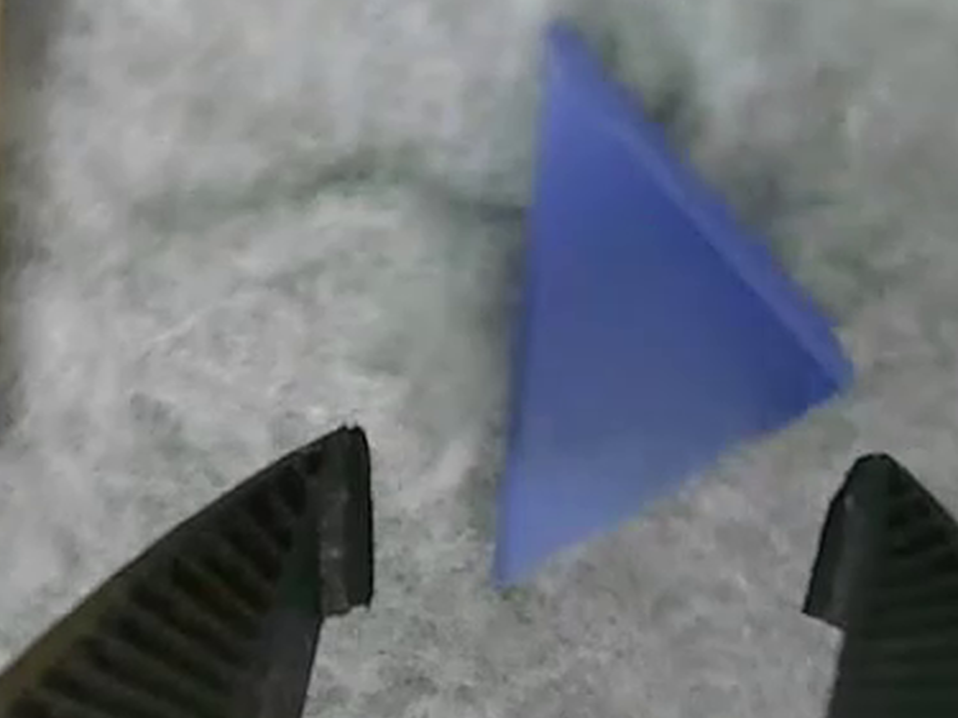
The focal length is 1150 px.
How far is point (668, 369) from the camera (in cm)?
12.1
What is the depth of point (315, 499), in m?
0.112
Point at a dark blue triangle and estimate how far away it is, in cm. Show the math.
Position in the image: (670, 343)
Opposite edges: (525, 303), (830, 333)
Span in the image = √((830 − 525)² + (333 − 303)²) = 306 px
Physical span ≈ 3.2 cm
Depth = focal length × physical span ÷ span in the image = 1150 × 3.2 ÷ 306 = 12.0 cm
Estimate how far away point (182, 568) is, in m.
0.102
